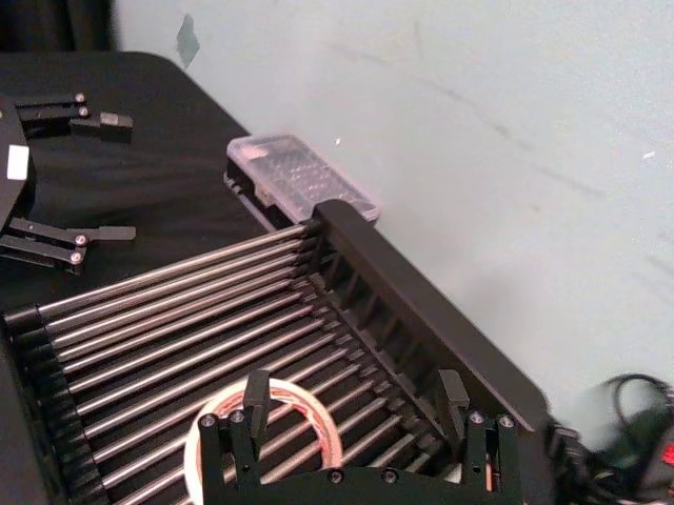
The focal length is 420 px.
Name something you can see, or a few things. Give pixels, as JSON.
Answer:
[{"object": "white tape", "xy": [263, 431]}]

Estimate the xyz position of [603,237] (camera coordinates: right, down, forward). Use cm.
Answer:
(17.6, -1.4, 27.4)

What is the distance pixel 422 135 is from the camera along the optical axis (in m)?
0.359

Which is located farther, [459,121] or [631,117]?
[459,121]

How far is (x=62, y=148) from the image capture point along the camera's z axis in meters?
0.445

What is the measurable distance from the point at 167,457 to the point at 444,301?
20.2cm

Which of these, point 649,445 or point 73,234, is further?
point 649,445

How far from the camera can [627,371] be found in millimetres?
290

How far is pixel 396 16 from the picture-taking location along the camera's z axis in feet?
1.119

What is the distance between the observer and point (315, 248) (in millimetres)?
351

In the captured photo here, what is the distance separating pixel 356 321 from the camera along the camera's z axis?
1.122 feet

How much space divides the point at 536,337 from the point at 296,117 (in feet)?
1.129

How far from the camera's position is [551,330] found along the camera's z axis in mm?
324

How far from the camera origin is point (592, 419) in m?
0.322

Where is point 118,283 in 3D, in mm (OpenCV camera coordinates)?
(-133, 15, 247)

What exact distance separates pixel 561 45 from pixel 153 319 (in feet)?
1.064

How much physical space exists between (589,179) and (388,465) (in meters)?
0.234

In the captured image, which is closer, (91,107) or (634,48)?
(634,48)
